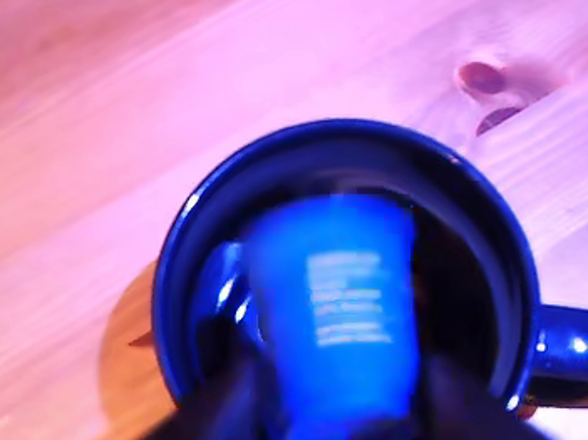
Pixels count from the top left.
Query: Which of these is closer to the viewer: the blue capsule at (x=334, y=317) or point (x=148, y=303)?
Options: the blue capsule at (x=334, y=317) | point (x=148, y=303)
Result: the blue capsule at (x=334, y=317)
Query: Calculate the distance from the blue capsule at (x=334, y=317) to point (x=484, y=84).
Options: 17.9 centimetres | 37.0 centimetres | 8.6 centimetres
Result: 17.9 centimetres
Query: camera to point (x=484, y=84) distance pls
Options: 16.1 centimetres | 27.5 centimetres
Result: 27.5 centimetres
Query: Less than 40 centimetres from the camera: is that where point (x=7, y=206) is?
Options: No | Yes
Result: Yes
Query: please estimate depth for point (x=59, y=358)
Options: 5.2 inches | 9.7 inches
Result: 9.7 inches
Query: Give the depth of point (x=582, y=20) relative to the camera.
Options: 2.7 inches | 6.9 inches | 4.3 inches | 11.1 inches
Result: 11.1 inches
